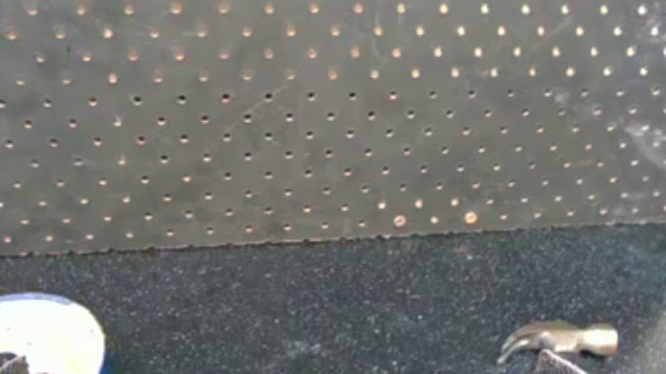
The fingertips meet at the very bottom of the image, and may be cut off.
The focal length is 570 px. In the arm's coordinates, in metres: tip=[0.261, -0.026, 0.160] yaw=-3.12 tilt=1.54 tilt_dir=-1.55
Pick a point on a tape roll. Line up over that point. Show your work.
Tape roll: at (35, 326)
Going straight down, the gripper lands: below the picture
Error right in the picture ~ -0.117 m
Error up in the picture ~ 0.126 m
Picture right, in the arm's axes = (cos(yaw), sin(yaw)) = (cos(-3.12), sin(-3.12)) = (-1.000, -0.022)
Picture up, in the arm's axes = (-sin(yaw), cos(yaw)) = (0.022, -1.000)
Move = error right * picture right + error up * picture up = -0.117 * (-1.000, -0.022) + 0.126 * (0.022, -1.000) = (0.120, -0.123) m
New position = tip + move = (0.261, -0.026) + (0.120, -0.123) = (0.381, -0.149) m
Length of the move = sqrt(0.120**2 + (-0.123)**2) = 0.172 m
Lined up before the move (within 0.02 m)? 0.172 >= 0.02, so no
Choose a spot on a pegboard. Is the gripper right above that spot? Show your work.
Pegboard: at (257, 56)
Going straight down, the gripper lands: below the picture
Error right in the picture ~ -0.019 m
Error up in the picture ~ 0.251 m
Picture right, in the arm's axes = (cos(yaw), sin(yaw)) = (cos(-3.12), sin(-3.12)) = (-1.000, -0.022)
Picture up, in the arm's axes = (-sin(yaw), cos(yaw)) = (0.022, -1.000)
Move = error right * picture right + error up * picture up = -0.019 * (-1.000, -0.022) + 0.251 * (0.022, -1.000) = (0.025, -0.251) m
New position = tip + move = (0.261, -0.026) + (0.025, -0.251) = (0.286, -0.277) m
Length of the move = sqrt(0.025**2 + (-0.251)**2) = 0.252 m
Lined up (within 0.02 m)? 0.252 >= 0.02, so no
